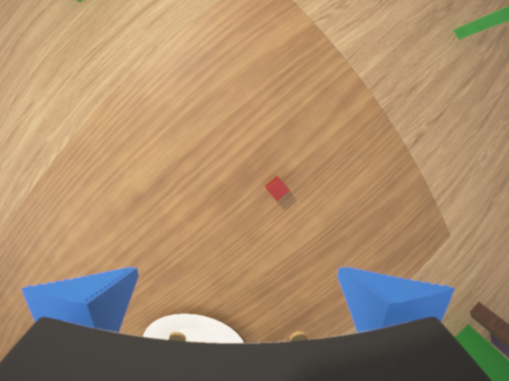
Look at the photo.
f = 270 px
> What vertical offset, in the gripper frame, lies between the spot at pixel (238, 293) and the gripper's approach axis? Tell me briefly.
That's 0.194 m down, gripper frame.
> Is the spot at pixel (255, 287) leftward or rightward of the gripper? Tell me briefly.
Right.
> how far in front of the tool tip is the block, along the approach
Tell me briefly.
0.241 m or so.
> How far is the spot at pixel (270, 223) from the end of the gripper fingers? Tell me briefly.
approx 0.275 m
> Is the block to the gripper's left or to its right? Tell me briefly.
It's right for the block.
